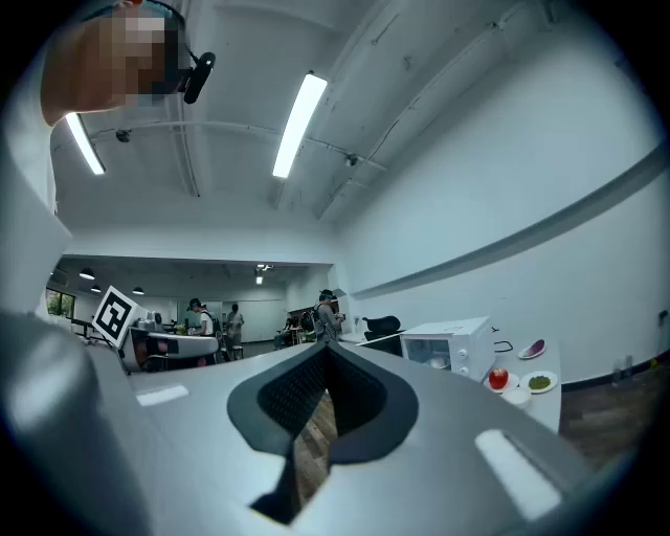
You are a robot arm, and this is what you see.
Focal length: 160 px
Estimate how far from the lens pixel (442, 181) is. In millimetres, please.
1428 millimetres
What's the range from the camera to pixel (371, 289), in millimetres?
2587 millimetres
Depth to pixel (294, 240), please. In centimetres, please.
296.4 centimetres
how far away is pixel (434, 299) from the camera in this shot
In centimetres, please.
167.3 centimetres
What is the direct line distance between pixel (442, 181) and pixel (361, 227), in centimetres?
148.1 centimetres
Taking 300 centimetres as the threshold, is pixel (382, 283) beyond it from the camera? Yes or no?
no
